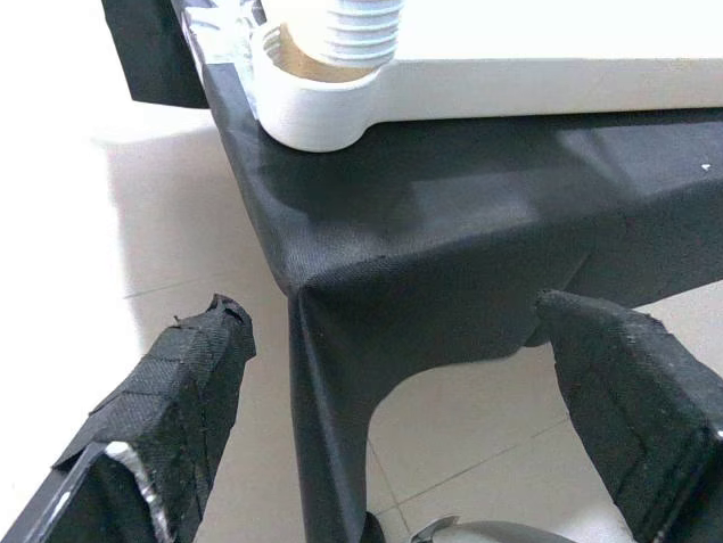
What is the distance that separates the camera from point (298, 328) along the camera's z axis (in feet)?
0.630

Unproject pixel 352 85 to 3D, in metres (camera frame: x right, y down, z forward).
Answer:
(-0.004, -0.081, 0.202)

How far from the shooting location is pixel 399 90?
0.225 m

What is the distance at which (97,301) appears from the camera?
0.875 meters

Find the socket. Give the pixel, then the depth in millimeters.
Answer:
(317, 97), 200 millimeters

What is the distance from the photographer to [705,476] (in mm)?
61

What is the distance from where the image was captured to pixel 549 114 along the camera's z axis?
28.1 cm

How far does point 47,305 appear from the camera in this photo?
0.854 meters

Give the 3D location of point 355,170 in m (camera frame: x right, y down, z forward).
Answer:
(-0.003, -0.048, 0.221)

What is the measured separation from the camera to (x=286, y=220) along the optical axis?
197 mm

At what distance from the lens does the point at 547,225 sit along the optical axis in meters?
0.230

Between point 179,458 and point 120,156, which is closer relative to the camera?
point 179,458

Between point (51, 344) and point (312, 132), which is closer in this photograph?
point (312, 132)

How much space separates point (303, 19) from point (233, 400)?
152mm

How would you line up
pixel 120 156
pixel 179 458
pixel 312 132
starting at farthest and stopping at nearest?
pixel 120 156, pixel 312 132, pixel 179 458

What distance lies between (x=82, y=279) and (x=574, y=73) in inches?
36.25

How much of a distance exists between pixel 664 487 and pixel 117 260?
101.0 cm

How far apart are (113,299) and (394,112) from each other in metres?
0.818
